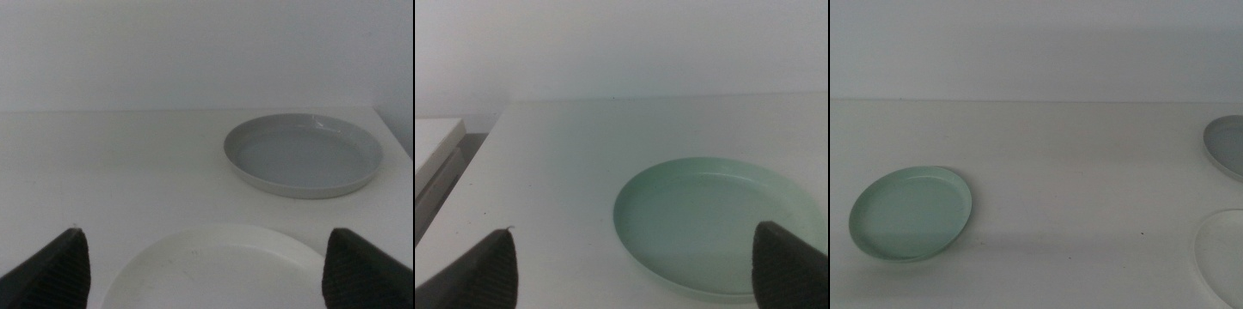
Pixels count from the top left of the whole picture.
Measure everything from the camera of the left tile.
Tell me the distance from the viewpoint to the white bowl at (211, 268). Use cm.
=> 34.0 cm.
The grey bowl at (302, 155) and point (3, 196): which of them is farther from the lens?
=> The grey bowl at (302, 155).
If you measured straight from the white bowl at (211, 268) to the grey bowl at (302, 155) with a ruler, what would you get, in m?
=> 0.224 m.
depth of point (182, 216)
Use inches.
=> 15.8 in.
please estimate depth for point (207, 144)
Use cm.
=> 53.0 cm.
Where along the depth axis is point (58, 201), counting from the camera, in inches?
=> 16.6 in.
